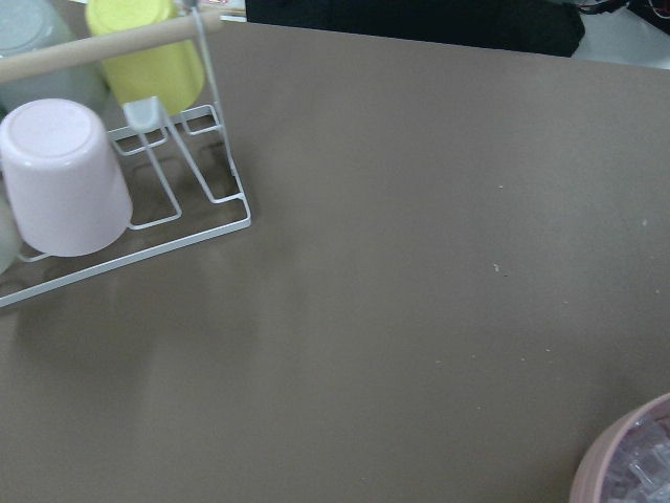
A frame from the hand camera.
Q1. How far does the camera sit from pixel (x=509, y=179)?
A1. 19.1 in

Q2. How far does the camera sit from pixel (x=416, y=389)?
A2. 15.9 in

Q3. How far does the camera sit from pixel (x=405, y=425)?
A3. 15.5 in

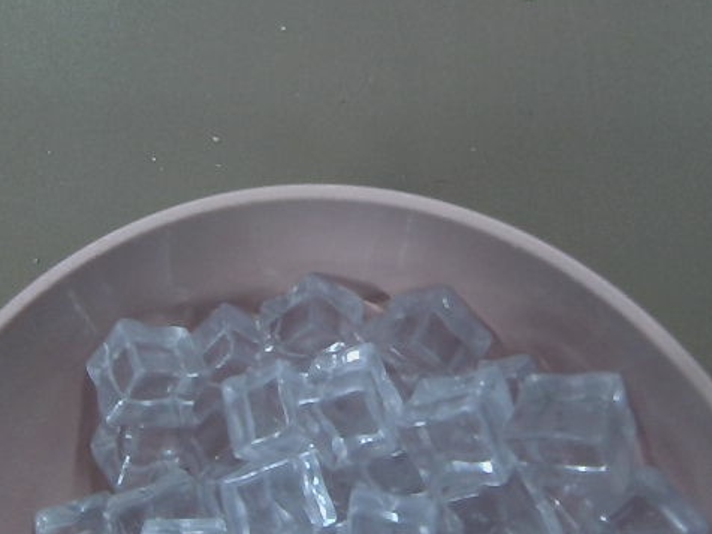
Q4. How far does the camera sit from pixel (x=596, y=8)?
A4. 9.7 in

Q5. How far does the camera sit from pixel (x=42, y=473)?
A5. 7.7 in

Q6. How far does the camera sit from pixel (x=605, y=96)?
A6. 9.5 in

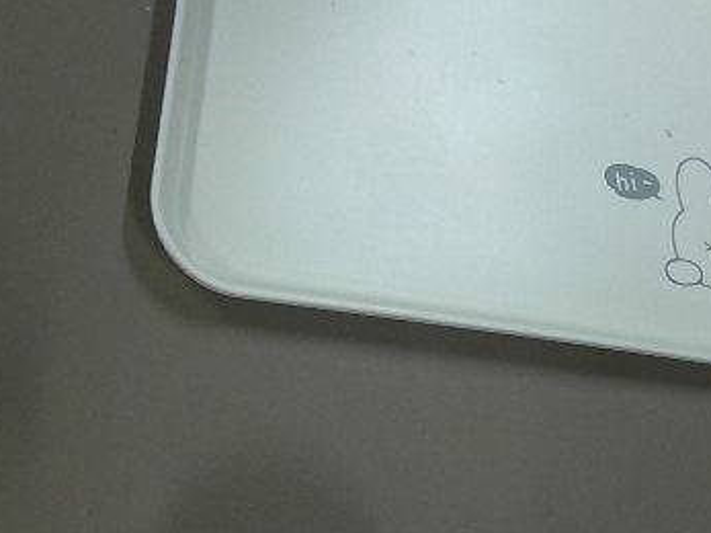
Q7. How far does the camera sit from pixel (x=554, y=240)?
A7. 15.3 in

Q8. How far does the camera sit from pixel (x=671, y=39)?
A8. 17.5 in

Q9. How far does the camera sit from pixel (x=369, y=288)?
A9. 13.9 in

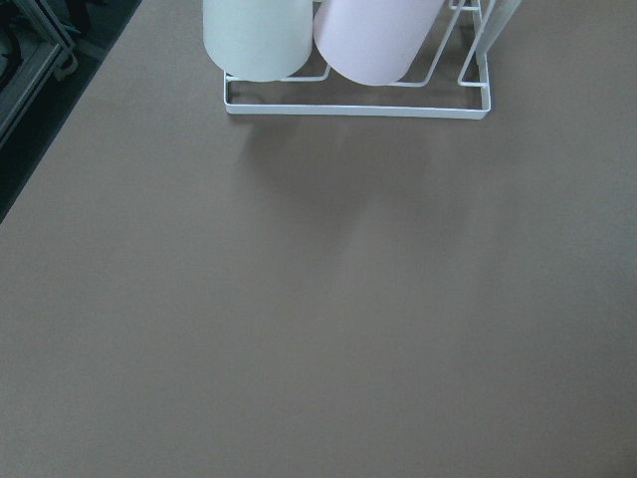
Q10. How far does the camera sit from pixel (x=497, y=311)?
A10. 14.7 in

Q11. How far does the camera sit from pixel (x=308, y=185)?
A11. 15.1 in

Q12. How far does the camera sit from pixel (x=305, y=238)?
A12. 14.7 in

